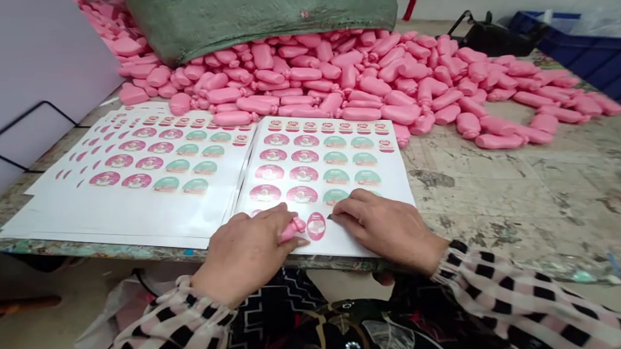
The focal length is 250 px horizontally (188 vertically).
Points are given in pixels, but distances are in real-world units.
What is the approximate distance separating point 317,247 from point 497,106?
23.43 inches

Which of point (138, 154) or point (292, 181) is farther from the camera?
point (138, 154)

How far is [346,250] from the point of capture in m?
0.324

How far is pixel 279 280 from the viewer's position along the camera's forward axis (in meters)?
0.399

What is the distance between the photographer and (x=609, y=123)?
0.556m

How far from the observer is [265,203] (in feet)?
1.177

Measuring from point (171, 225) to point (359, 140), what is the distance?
0.351 m

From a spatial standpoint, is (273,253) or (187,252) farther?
(187,252)

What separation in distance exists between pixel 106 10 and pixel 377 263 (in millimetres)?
1207

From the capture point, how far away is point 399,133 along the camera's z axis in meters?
0.479

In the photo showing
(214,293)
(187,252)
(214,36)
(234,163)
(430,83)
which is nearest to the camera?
(214,293)

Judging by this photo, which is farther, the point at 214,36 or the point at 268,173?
the point at 214,36

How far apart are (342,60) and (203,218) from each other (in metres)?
0.524

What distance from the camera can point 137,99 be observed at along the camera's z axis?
53.8 centimetres

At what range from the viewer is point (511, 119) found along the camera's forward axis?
1.813 ft

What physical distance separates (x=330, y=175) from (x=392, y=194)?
3.91 inches

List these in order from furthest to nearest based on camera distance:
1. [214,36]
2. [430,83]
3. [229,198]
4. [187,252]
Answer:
[430,83], [214,36], [229,198], [187,252]

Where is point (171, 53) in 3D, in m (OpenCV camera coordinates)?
(-0.307, -0.354, 0.522)

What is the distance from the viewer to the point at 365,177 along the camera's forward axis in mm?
400

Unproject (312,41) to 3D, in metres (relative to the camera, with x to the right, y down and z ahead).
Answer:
(0.005, -0.398, 0.548)

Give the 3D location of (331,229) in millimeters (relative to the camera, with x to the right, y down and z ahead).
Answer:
(27, 95, 341)

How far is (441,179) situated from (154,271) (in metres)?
0.592

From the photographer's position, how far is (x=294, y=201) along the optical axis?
364 mm
